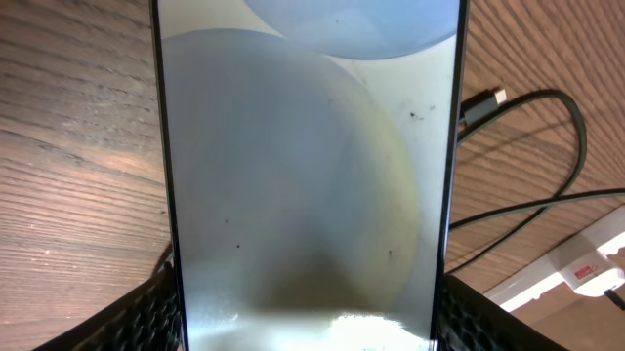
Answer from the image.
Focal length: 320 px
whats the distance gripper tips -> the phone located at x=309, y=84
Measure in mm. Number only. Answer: 59
